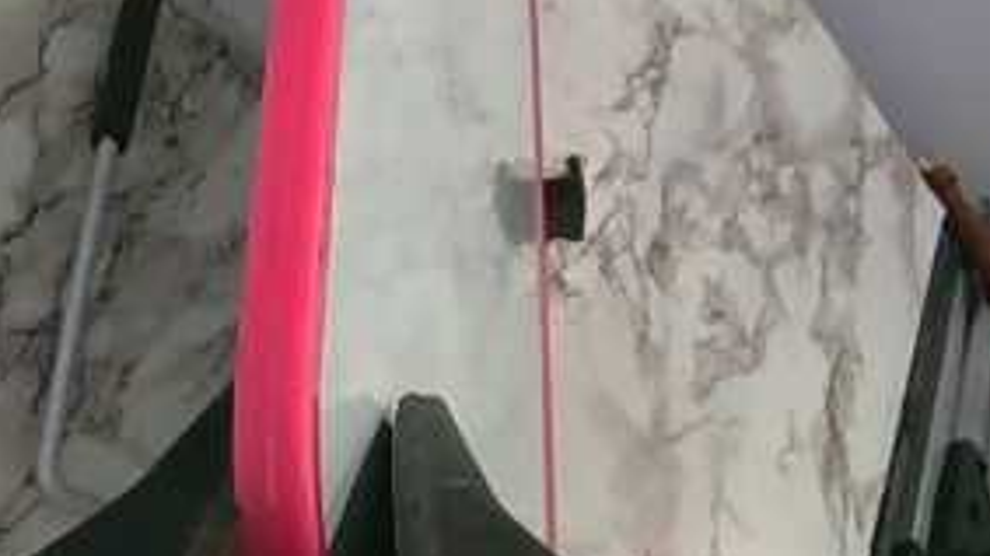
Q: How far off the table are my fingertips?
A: approximately 6.1 in
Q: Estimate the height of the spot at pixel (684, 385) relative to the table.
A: approximately 0.0 in
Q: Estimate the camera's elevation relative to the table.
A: approximately 10.2 in
